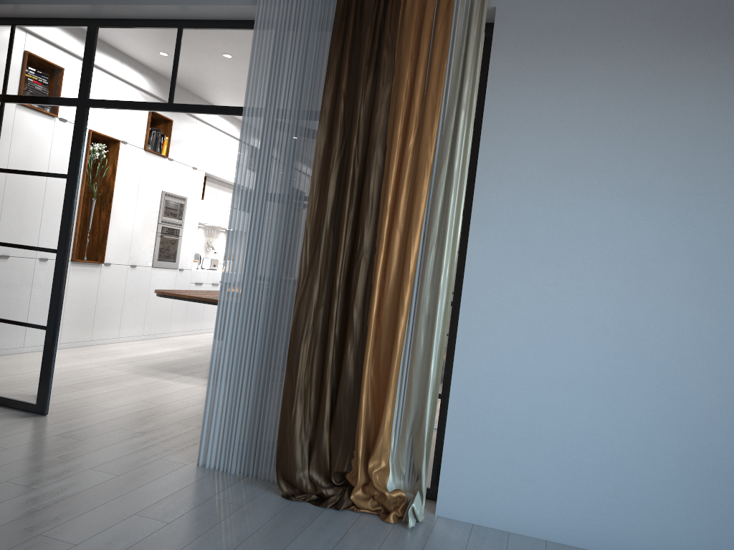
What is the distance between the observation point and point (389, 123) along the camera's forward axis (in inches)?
135

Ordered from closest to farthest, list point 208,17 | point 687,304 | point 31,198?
point 687,304
point 208,17
point 31,198

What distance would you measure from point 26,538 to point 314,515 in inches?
49.3

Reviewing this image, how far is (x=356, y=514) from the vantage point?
3.19 metres

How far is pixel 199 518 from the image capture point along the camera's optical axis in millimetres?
2910

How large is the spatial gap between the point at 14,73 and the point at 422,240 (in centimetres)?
324

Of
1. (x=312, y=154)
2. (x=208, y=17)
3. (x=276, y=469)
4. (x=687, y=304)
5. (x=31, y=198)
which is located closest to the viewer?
(x=687, y=304)

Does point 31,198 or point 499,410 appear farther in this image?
point 31,198

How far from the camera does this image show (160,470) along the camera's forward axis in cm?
347

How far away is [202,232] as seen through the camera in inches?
408

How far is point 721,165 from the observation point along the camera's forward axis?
305cm

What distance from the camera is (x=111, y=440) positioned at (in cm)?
390

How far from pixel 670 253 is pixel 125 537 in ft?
9.10

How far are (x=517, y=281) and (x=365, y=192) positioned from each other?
0.92 meters

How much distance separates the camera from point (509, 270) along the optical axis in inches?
129

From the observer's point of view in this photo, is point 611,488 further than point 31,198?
No

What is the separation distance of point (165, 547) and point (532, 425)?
1.80 metres

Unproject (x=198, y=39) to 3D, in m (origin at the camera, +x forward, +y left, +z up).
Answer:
(4.11, 1.09, 1.41)

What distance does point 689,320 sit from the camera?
3.05 meters

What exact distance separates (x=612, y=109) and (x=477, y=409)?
1667 millimetres

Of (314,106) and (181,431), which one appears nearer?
(314,106)

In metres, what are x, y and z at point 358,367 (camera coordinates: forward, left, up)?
(3.35, 0.04, -0.57)

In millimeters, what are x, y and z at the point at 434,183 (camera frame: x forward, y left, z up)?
(3354, -358, 395)
